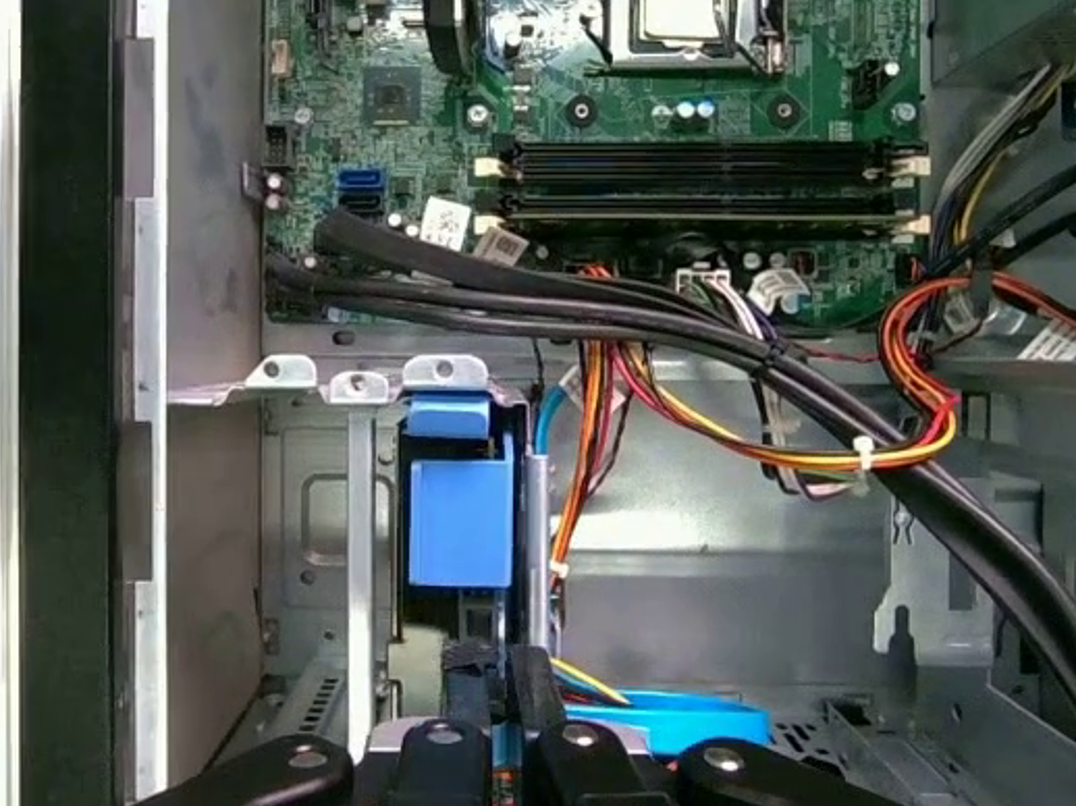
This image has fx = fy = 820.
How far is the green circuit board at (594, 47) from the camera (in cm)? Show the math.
Physical size ≈ 24.2 cm
Opposite edges: (269, 51), (919, 44)
Size in the image = √((919 − 269)² + (51 − 44)²) = 650 px
Distance from the camera = focal length × physical size / size in the image = 820 × 24.2 / 650 = 30.5 cm
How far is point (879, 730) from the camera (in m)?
0.30
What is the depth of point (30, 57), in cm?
15.7
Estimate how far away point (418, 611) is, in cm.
17.3
